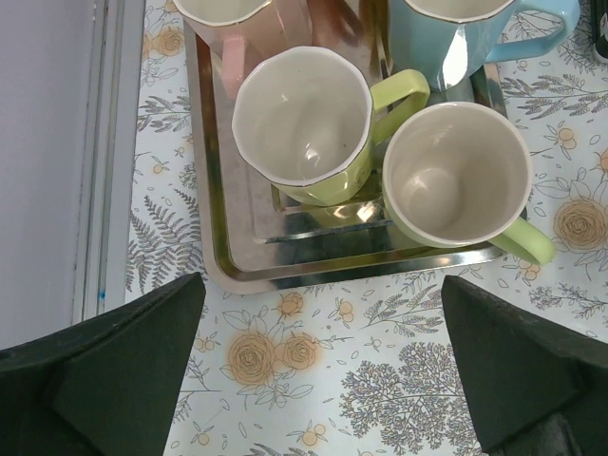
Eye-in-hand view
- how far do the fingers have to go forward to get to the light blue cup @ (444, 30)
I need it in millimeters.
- Approx. 161 mm
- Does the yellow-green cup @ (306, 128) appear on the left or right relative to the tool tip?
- Left
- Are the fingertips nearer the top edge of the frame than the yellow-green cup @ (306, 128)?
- No
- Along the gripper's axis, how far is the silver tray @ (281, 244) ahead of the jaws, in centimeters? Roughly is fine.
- Approx. 13 cm
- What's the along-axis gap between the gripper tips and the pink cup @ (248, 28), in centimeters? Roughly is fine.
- Approx. 18 cm
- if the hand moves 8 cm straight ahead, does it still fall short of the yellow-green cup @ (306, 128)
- Yes
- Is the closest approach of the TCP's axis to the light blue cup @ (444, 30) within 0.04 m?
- No
